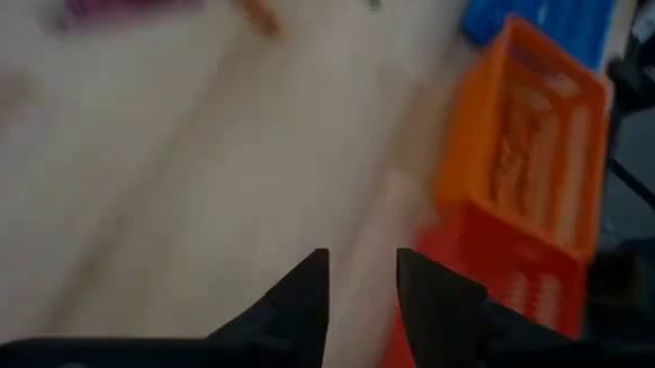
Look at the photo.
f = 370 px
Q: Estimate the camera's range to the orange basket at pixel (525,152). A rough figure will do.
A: About 32 cm.
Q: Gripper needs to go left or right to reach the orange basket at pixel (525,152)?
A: Right.
